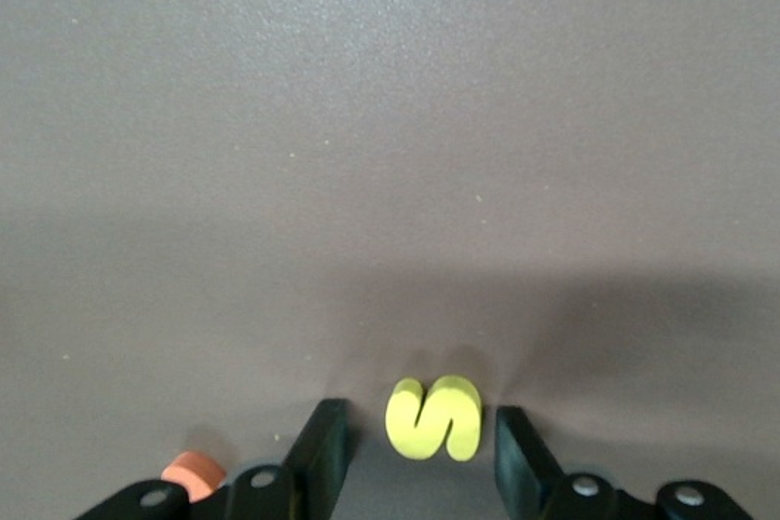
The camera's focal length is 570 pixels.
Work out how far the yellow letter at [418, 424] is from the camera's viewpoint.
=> I'd estimate 14.7 cm.
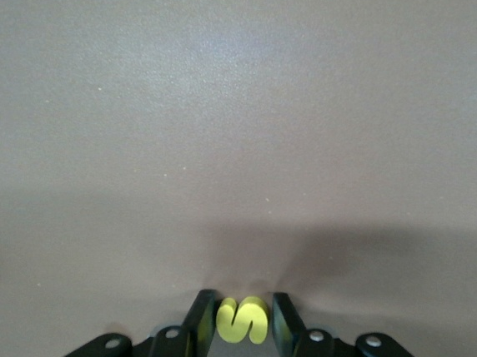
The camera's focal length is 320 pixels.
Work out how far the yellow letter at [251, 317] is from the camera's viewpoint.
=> I'd estimate 14.9 cm.
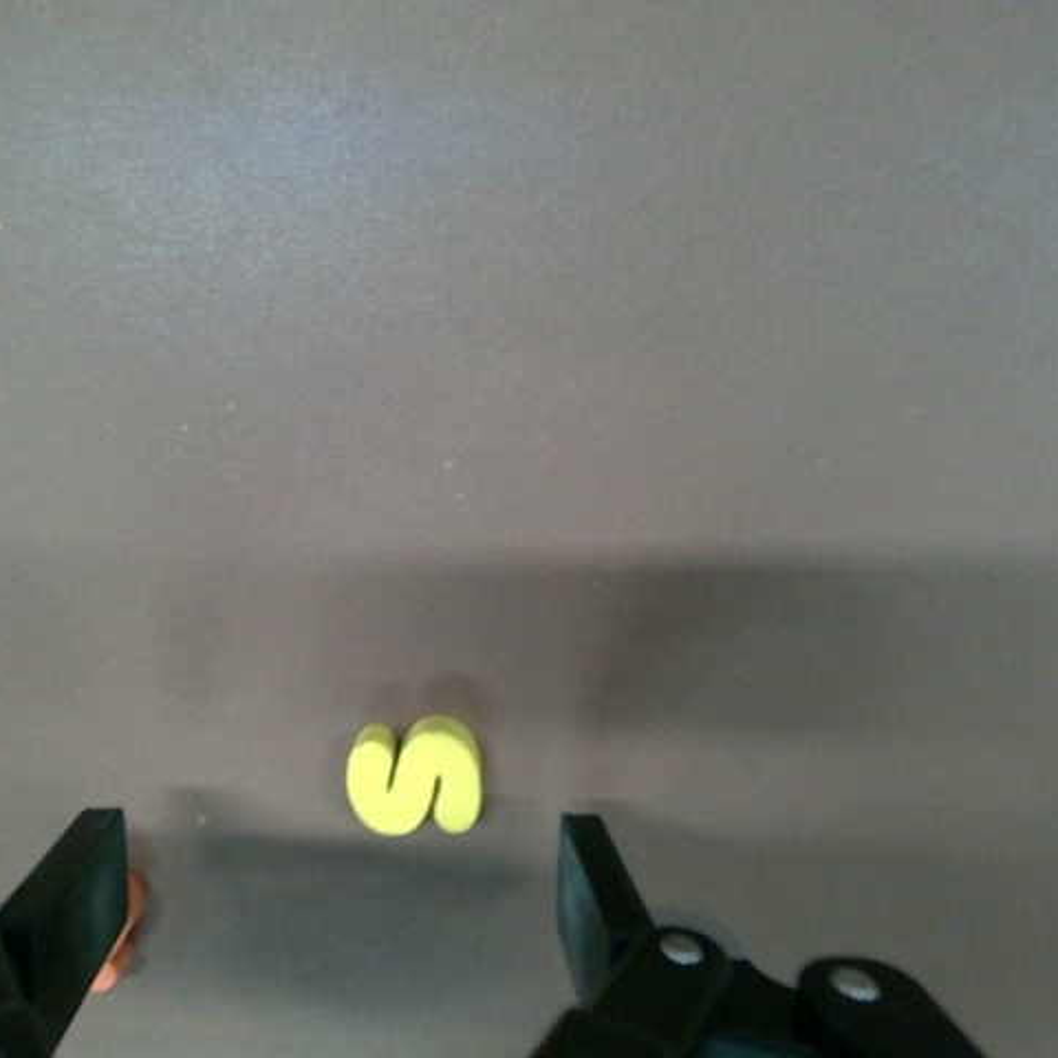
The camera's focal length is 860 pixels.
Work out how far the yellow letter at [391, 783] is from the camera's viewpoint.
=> I'd estimate 15.9 cm.
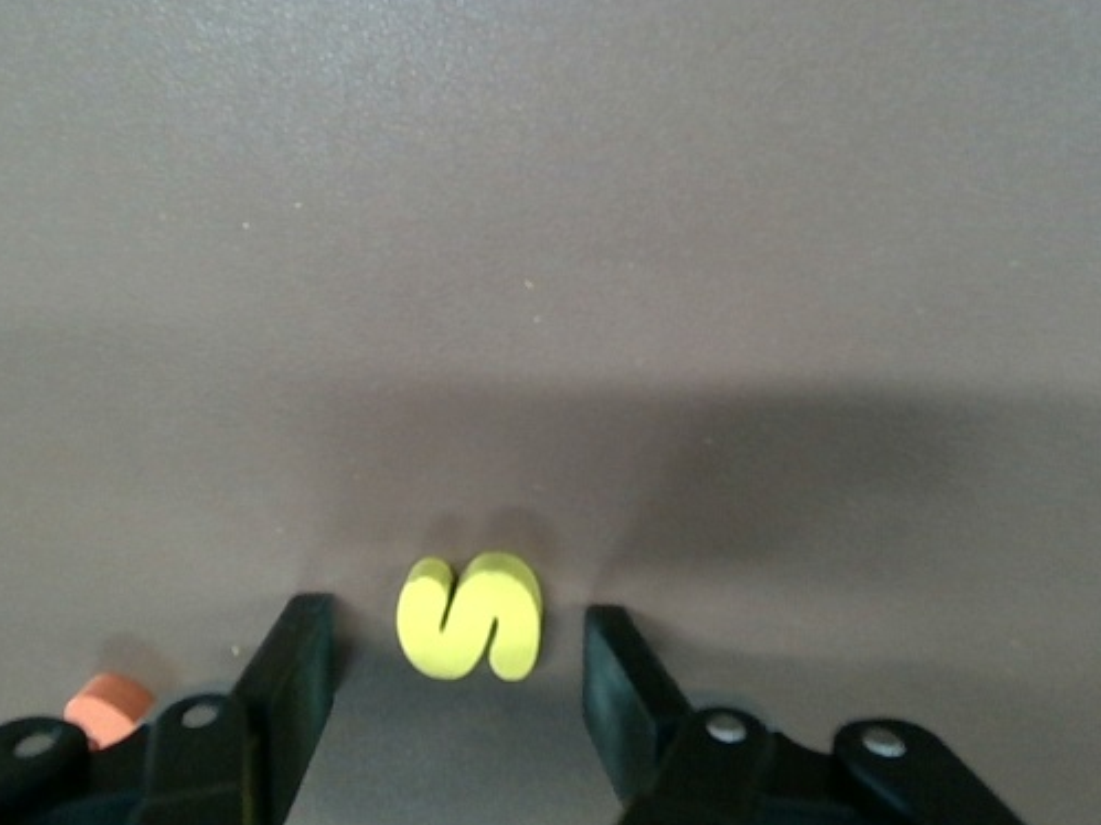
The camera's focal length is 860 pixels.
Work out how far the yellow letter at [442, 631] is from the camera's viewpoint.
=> I'd estimate 14.6 cm.
